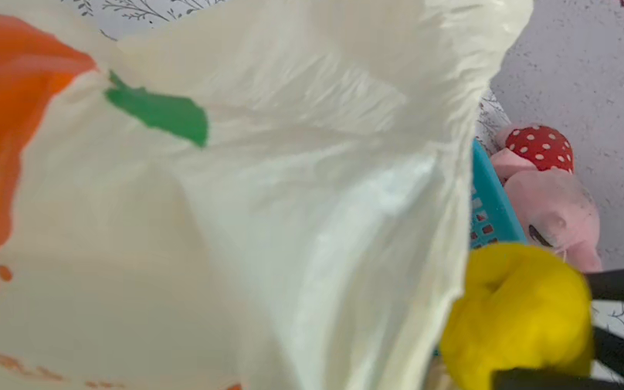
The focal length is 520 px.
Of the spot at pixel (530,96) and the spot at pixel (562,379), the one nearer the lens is the spot at pixel (562,379).
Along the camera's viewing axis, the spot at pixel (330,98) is 12 cm out.
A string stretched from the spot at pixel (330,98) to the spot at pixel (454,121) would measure 3 cm.
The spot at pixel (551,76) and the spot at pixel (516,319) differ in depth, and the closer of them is the spot at pixel (516,319).
